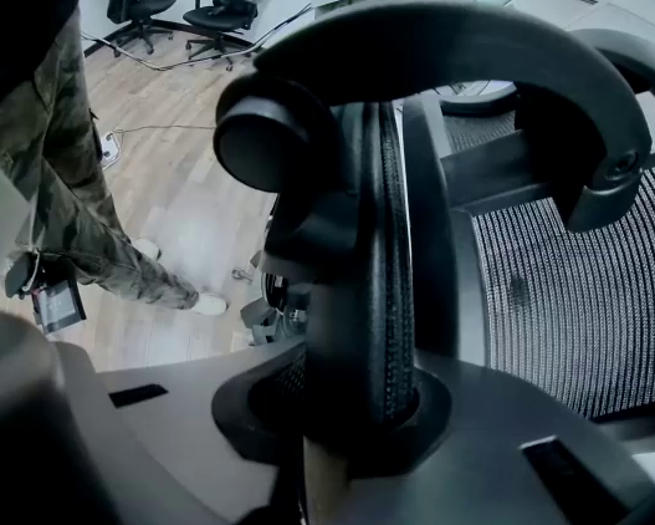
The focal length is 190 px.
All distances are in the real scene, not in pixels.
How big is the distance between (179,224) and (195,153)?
1.624 feet

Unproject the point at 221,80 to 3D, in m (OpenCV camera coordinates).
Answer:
(-0.964, -1.556, 1.080)

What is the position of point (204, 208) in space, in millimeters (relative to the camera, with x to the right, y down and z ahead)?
(-716, -296, 953)

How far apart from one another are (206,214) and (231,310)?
55.4 centimetres

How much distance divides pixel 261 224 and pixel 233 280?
1.219ft

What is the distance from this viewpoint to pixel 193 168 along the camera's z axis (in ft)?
3.081

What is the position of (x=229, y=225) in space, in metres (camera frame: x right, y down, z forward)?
(-0.571, -0.202, 1.010)

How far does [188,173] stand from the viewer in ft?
3.029

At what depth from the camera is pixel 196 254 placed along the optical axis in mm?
905

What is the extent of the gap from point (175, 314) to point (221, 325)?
0.792 feet

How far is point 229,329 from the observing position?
922 mm

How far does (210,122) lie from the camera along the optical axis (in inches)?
40.02

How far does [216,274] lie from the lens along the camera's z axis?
0.942 metres

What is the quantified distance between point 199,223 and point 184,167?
394mm

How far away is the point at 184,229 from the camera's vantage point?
2.912 feet

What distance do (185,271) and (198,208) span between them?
364 mm

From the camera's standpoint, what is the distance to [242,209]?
1062 mm

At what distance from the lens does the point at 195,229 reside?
36.11 inches
